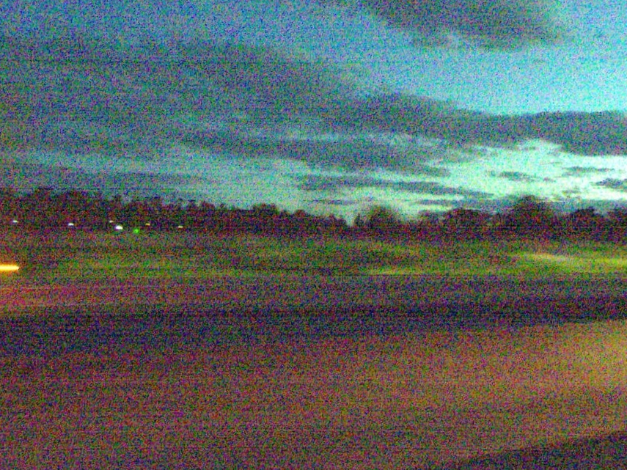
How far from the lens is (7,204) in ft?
46.1

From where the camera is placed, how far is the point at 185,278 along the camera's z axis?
22399 millimetres

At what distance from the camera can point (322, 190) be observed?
28.0m

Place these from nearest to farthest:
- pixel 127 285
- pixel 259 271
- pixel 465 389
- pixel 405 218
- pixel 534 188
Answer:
pixel 465 389 < pixel 127 285 < pixel 259 271 < pixel 405 218 < pixel 534 188

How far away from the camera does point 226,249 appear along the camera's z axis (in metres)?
28.5

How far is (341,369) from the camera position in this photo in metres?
4.51

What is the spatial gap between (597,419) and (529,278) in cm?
2208

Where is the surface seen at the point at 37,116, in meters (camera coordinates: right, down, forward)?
(-5.59, -2.29, 14.29)

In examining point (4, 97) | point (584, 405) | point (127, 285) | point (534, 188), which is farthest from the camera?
point (534, 188)

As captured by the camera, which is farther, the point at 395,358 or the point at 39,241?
the point at 39,241

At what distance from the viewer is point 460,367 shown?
16.6ft

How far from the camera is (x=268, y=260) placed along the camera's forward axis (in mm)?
28221

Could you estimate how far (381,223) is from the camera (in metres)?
42.4

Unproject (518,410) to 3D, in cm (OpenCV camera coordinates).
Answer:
(145, 120, 523)

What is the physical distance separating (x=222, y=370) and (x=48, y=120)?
11835mm

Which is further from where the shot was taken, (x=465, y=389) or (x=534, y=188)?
(x=534, y=188)

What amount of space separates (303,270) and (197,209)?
11991 millimetres

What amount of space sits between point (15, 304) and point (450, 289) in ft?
40.2

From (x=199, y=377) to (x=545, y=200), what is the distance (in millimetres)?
48403

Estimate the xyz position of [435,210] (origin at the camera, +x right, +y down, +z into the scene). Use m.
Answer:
(7.61, -1.46, 45.74)

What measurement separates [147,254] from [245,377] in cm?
2255

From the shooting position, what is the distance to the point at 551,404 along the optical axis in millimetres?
5465

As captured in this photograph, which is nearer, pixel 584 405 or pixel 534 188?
pixel 584 405
